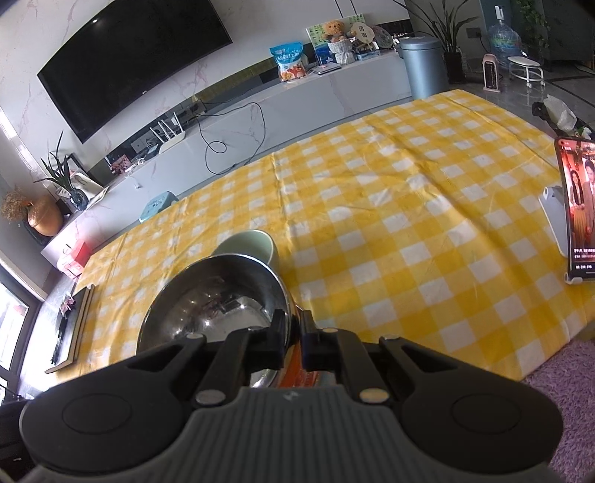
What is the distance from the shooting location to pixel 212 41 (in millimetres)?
1175

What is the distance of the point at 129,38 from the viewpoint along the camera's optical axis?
1.020 meters

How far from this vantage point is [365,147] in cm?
47.0

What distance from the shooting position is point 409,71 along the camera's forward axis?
1.218 metres

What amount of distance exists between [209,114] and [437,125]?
1.455m

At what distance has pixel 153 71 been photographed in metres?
1.218

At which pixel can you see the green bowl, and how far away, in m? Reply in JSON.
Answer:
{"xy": [247, 243], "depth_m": 0.351}

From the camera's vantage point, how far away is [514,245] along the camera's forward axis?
241 millimetres

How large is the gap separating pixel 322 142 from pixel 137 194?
1.476 meters

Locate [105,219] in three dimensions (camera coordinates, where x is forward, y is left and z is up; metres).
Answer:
(1.623, 1.307, 0.215)

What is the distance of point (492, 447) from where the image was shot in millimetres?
33

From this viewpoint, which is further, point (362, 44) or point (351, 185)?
point (362, 44)

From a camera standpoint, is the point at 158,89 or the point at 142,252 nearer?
the point at 142,252

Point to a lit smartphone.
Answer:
(578, 212)

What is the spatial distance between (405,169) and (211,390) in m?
0.411

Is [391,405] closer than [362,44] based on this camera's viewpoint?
Yes

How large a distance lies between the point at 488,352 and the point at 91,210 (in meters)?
2.115

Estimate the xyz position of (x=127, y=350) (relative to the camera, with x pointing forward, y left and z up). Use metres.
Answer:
(0.360, 0.259, -0.157)

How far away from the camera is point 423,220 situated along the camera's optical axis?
317 millimetres
